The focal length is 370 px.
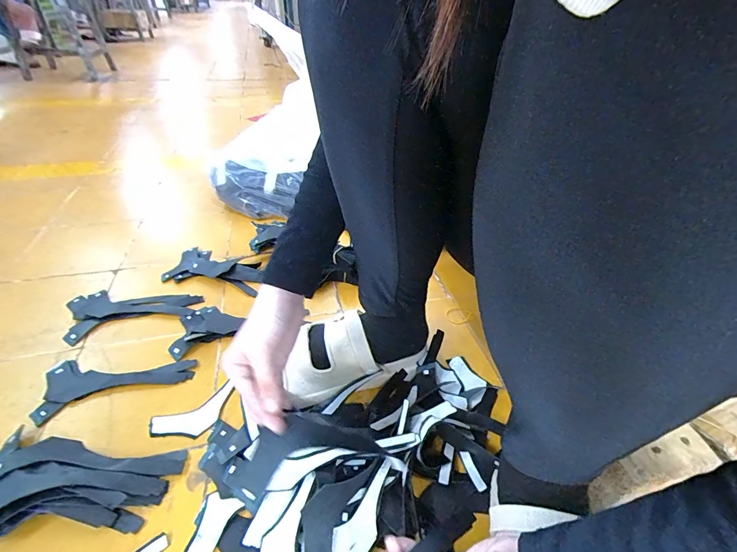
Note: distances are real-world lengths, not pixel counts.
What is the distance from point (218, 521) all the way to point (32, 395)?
33.2 cm

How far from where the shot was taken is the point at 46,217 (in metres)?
0.86

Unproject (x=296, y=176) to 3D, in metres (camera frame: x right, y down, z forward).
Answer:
(-0.168, -0.232, 0.852)

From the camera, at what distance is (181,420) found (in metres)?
0.47

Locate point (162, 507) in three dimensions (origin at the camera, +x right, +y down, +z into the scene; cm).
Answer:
(-21.9, 24.8, 39.0)

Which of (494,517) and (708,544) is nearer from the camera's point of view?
(708,544)

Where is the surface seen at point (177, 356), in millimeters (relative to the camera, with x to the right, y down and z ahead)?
(-286, 121, 547)

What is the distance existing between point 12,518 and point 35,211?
772 millimetres

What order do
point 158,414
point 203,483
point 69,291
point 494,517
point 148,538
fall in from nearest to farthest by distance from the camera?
point 494,517 → point 148,538 → point 203,483 → point 158,414 → point 69,291

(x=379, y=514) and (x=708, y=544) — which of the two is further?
(x=379, y=514)

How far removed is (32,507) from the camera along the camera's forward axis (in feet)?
1.20

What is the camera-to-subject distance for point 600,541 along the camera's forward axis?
228mm

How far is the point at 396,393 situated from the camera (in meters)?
0.51

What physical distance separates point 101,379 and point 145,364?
5.3 centimetres

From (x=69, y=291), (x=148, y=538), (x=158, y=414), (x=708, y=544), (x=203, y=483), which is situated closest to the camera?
(x=708, y=544)

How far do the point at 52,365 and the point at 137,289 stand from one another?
0.18 meters

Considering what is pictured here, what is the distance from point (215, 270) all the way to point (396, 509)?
49.9cm

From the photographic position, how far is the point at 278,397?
0.33 m

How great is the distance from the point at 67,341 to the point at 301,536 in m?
0.47

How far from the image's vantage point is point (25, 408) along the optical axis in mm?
485

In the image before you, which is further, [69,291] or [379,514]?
[69,291]

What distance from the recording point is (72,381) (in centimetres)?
50.1

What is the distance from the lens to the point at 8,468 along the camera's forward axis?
0.39 metres
